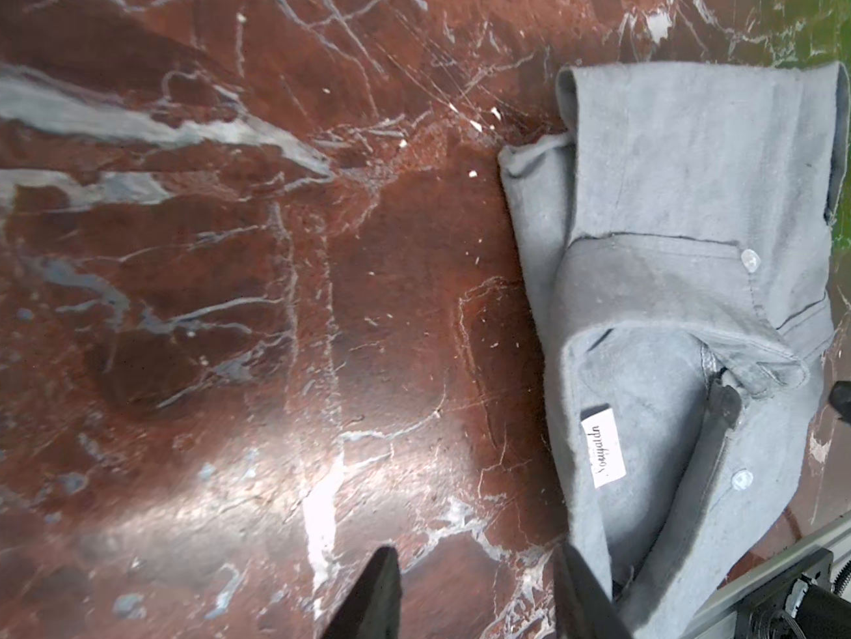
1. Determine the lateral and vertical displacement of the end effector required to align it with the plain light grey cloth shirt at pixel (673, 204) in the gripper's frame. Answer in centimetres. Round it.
The gripper should go 9 cm to the right and 4 cm up.
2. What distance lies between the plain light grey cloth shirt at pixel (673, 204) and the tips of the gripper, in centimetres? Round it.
Estimated at 17 cm.
